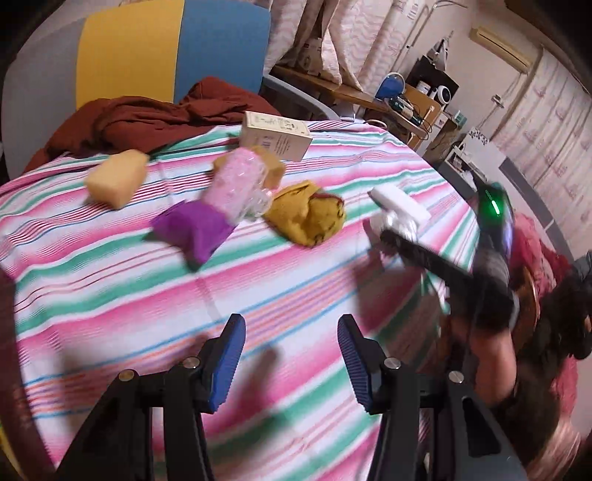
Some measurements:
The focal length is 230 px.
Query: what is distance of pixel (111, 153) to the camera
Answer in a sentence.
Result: The estimated depth of pixel (111, 153) from the camera is 21.8 cm.
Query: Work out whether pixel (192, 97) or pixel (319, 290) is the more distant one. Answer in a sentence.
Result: Given pixel (192, 97) and pixel (319, 290), the farther one from the lens is pixel (192, 97).
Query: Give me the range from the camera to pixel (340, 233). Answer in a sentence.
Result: The depth of pixel (340, 233) is 26.1 cm.
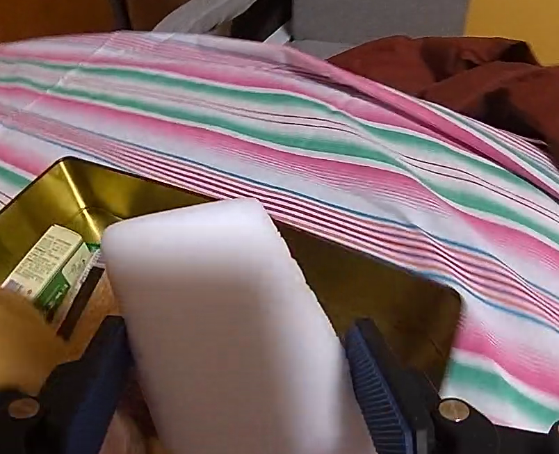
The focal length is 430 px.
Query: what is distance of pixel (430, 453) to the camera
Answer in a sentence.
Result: The estimated depth of pixel (430, 453) from the camera is 6.8 cm.
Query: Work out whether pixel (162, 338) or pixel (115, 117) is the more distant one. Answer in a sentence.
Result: Given pixel (162, 338) and pixel (115, 117), the farther one from the lens is pixel (115, 117).
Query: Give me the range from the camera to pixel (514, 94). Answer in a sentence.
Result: The depth of pixel (514, 94) is 33.8 cm.
